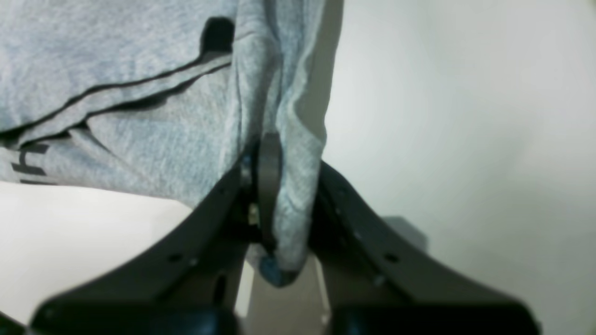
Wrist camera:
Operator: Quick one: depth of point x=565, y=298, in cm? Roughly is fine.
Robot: Maybe 11cm.
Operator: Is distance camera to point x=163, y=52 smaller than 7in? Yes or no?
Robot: Yes
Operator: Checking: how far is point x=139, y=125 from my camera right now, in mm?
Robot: I'd say 133mm.
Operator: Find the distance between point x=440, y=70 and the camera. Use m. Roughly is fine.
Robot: Roughly 0.11m from the viewpoint.
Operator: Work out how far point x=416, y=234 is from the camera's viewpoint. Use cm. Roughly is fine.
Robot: Depth: 12cm.
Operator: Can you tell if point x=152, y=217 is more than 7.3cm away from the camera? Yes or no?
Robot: Yes
